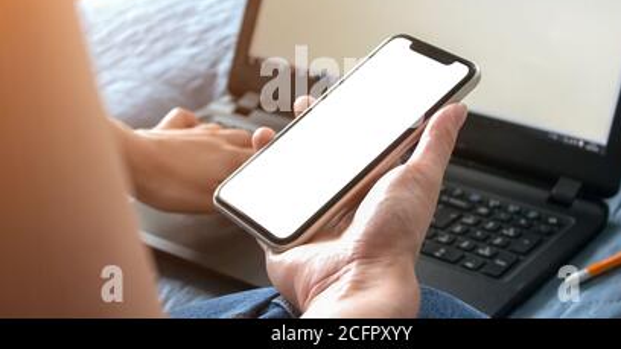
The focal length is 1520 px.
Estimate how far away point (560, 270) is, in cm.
77.8
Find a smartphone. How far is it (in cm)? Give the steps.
Position in the image: (343, 142)
Endpoints: (239, 224), (449, 54)
Apparent size = √((449 − 239)² + (224 − 54)²) = 270 px
Physical size ≈ 13.0 cm
Distance = focal length × physical size ÷ apparent size = 1520 × 13.0 ÷ 270 = 73.2 cm
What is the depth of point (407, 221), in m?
0.64
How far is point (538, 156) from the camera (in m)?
0.84
